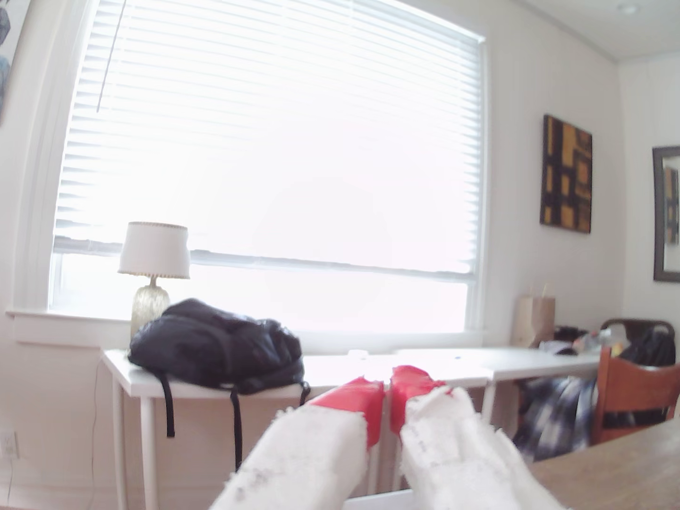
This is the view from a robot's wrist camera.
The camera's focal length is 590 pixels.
Estimate how far from the lens point x=465, y=235 is.
1. 3.58 m
2. 2.21 m

2

Distance to point x=318, y=123 exceeds distance to point x=82, y=68 by how much?
1. 0.38 m
2. 0.20 m
3. 0.74 m
4. 1.43 m

1

i need the depth for point x=257, y=265
1. 0.17 m
2. 0.82 m
3. 1.79 m
4. 0.38 m

3

If I'm looking through this camera, how far away is point x=216, y=234?
1. 3.28 m
2. 1.73 m

2

Report the depth value at point x=219, y=130.
1. 0.85 m
2. 1.74 m

2

